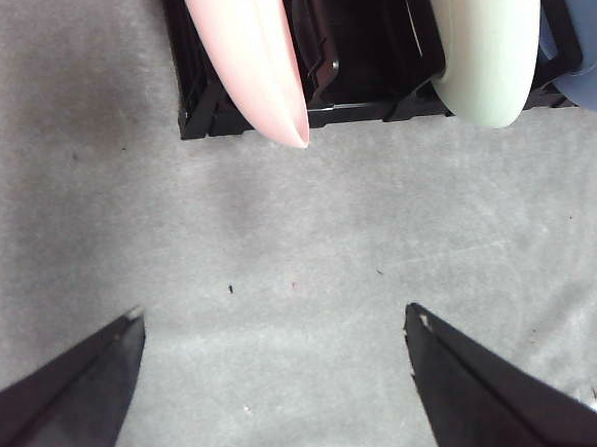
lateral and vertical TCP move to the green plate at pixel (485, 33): right 10 cm, then up 7 cm
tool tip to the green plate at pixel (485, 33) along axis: 14 cm
